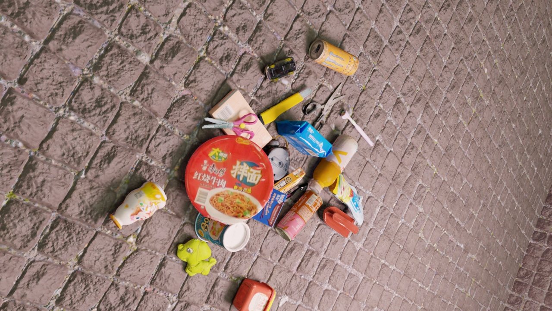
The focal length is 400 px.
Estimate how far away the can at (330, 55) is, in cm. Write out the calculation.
Opposite edges: (310, 46), (356, 69)
Real size across the line of sight ≈ 14.1 cm
Size in the image = sqrt((356 - 310)^2 + (69 - 46)^2) = 51 px
Distance = focal length * real size / size in the image = 400 * 14.1 / 51 = 110.6 cm
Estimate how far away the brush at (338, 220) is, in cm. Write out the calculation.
Opposite edges: (324, 209), (357, 233)
Real size across the line of sight ≈ 12.1 cm
Size in the image = sqrt((357 - 324)^2 + (233 - 209)^2) = 41 px
Distance = focal length * real size / size in the image = 400 * 12.1 / 41 = 118.0 cm
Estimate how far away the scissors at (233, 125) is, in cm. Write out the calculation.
Opposite edges: (205, 120), (253, 131)
Real size across the line of sight ≈ 11.2 cm
Size in the image = sqrt((253 - 205)^2 + (131 - 120)^2) = 49 px
Distance = focal length * real size / size in the image = 400 * 11.2 / 49 = 91.4 cm
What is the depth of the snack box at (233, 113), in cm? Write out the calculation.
Opposite edges: (221, 99), (261, 148)
Real size across the line of sight ≈ 14.9 cm
Size in the image = sqrt((261 - 221)^2 + (148 - 99)^2) = 63 px
Distance = focal length * real size / size in the image = 400 * 14.9 / 63 = 94.6 cm
